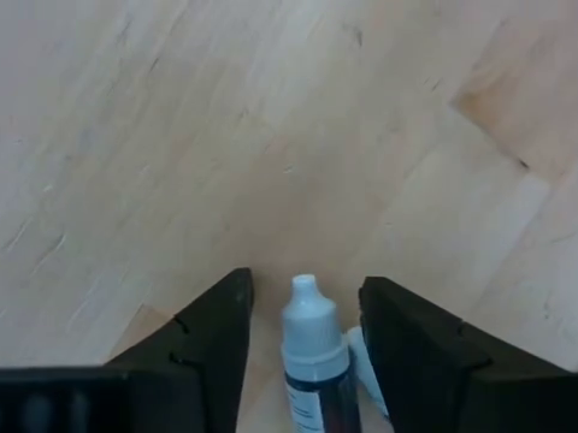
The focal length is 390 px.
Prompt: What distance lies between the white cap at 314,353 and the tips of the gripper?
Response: 0.018 m

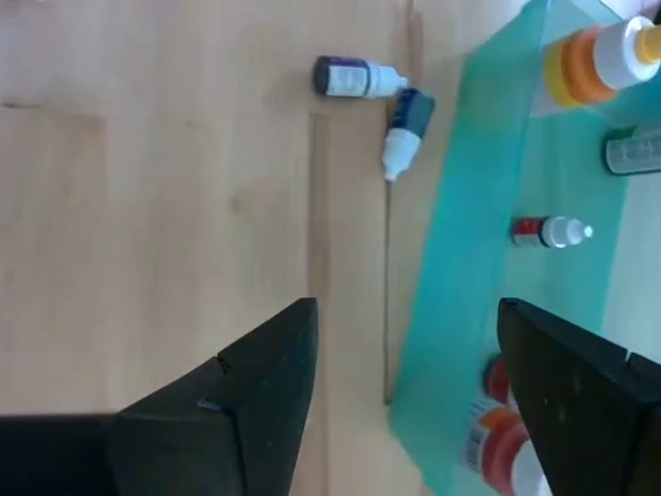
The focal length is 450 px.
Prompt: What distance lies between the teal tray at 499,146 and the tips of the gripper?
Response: 0.134 m

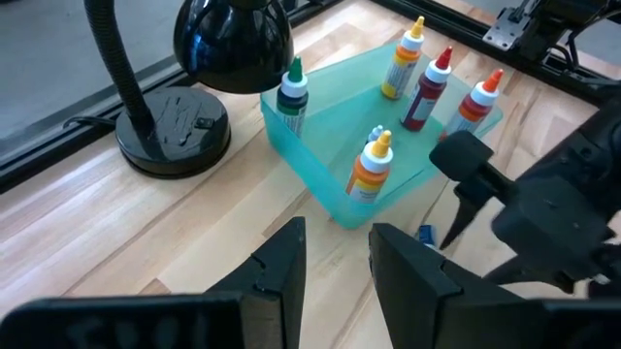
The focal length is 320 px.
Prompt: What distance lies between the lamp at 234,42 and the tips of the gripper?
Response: 0.245 m

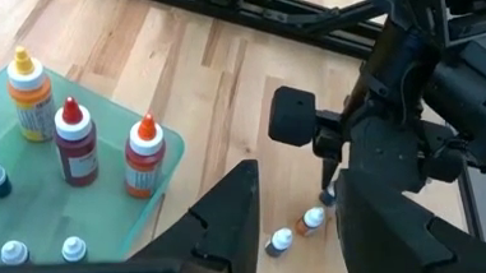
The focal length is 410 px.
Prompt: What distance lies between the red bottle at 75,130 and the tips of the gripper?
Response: 0.277 m

